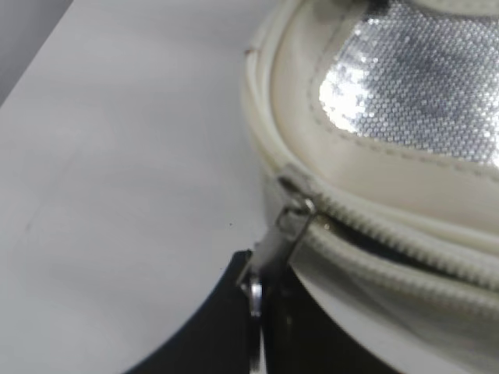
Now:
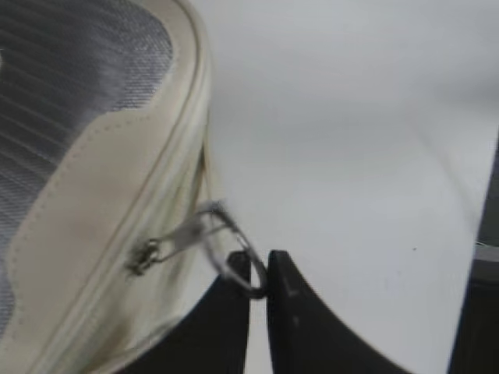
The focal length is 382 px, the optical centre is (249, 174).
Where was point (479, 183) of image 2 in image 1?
out of view
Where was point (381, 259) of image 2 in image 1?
out of view
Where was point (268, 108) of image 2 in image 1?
out of view
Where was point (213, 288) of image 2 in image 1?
on the gripper
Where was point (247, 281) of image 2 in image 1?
on the gripper
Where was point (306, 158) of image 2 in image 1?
out of view
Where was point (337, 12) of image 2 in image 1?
out of view
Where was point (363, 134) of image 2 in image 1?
out of view
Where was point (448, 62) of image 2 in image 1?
out of view
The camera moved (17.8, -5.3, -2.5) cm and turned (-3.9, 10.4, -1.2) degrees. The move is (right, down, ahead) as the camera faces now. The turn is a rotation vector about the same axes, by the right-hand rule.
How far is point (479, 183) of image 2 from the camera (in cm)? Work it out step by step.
In image 1: out of view, so can't triangulate
Depth ≈ 25.3 cm
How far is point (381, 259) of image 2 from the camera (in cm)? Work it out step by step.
In image 1: out of view, so can't triangulate
Depth ≈ 23.9 cm
